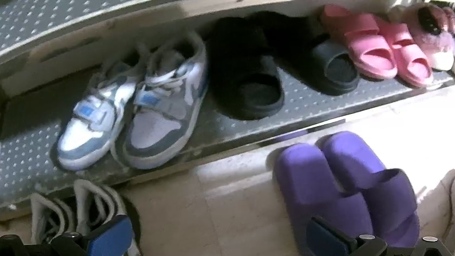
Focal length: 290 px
Q: Could you estimate how far the grey-and-blue sneaker at 170,93 is from the camera in cm?
A: around 42.2cm
Q: I'm wondering whether the grey-and-blue sneaker at 170,93 is less wide than 8cm.
A: no
